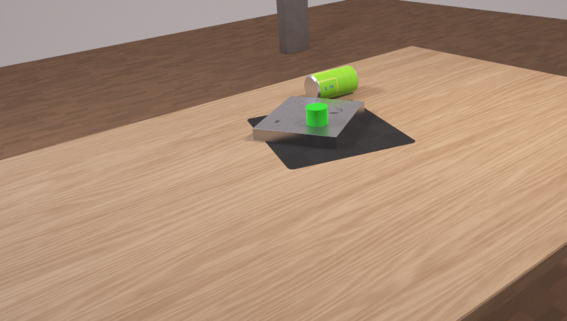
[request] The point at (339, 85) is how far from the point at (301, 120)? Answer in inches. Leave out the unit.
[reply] 8.3
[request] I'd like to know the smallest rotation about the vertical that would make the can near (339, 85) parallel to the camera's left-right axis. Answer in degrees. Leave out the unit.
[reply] 31
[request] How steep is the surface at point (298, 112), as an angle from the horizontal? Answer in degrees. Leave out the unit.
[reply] 0
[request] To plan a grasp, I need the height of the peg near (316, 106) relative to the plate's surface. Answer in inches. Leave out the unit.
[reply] 1.4
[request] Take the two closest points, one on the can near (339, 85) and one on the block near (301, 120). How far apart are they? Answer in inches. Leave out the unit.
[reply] 0.9
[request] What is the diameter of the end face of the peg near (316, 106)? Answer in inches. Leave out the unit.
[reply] 1.7
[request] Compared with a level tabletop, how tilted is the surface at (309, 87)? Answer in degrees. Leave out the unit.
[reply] 90
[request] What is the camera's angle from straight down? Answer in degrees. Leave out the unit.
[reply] 64
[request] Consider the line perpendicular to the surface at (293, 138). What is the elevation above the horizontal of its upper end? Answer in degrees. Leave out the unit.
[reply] 0
